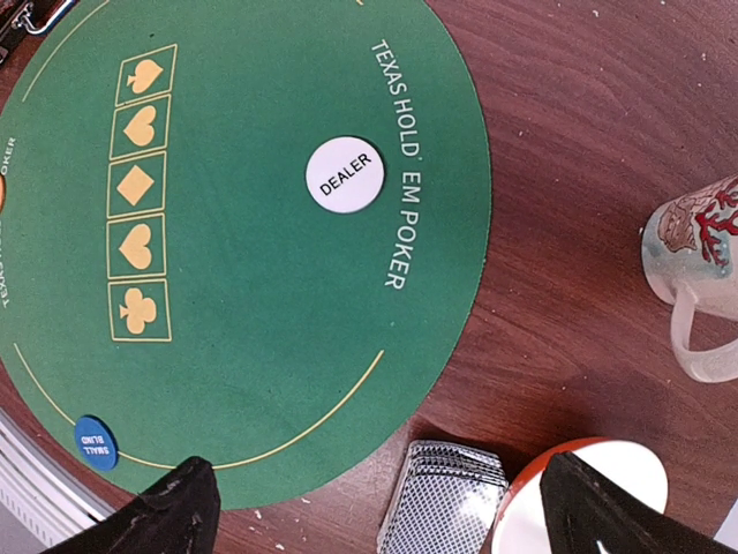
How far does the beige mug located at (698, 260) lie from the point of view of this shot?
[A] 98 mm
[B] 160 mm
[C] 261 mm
[B] 160 mm
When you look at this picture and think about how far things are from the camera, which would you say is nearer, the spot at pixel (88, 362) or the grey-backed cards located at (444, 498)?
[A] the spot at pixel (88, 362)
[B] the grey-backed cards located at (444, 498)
[B] the grey-backed cards located at (444, 498)
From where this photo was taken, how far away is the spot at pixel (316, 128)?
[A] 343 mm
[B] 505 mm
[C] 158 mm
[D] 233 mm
[D] 233 mm
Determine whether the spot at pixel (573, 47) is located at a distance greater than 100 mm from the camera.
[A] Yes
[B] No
[A] Yes
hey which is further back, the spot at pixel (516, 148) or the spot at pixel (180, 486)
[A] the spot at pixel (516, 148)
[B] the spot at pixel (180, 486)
[A] the spot at pixel (516, 148)
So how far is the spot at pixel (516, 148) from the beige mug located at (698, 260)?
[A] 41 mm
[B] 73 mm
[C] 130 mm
[C] 130 mm
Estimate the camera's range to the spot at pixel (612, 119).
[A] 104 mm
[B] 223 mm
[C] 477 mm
[B] 223 mm
